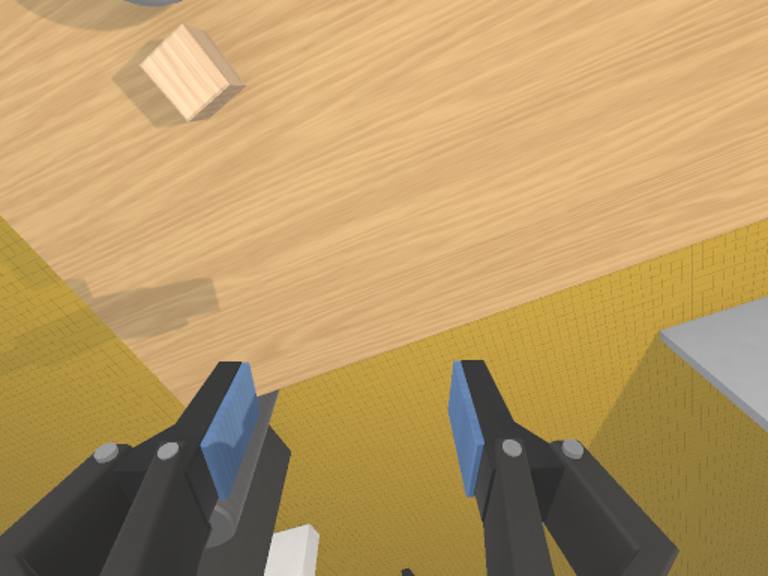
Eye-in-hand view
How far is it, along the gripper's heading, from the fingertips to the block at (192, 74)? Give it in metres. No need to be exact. 0.10 metres
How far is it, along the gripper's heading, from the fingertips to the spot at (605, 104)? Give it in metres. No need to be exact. 0.14 metres
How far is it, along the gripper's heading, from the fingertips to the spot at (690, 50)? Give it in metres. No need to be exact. 0.14 metres
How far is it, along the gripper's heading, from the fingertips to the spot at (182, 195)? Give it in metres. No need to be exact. 0.13 metres
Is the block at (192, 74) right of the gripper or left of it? left
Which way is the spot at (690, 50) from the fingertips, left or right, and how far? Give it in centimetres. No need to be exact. 18 centimetres to the right
